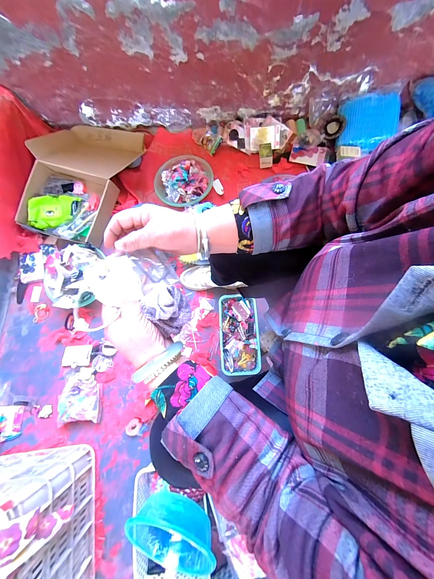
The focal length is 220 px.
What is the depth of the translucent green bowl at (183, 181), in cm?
89.2
